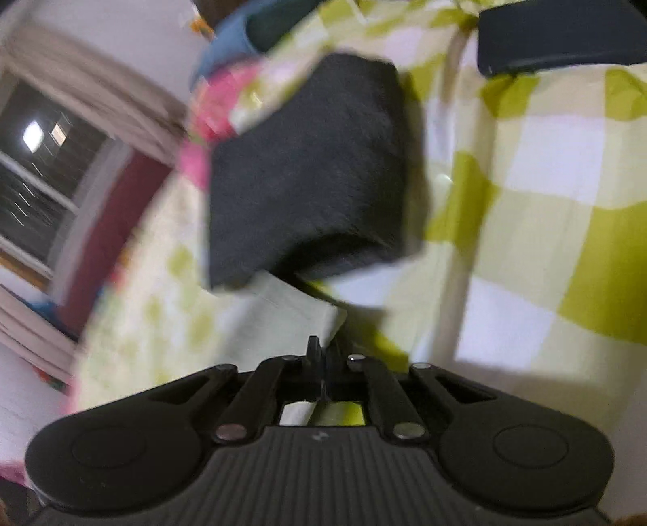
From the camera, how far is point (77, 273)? approx. 170.8 cm
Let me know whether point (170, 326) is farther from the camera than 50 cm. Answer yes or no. no
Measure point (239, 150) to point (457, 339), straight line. approx. 24.6 cm
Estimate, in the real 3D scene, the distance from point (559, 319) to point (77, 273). approx. 249.2 cm
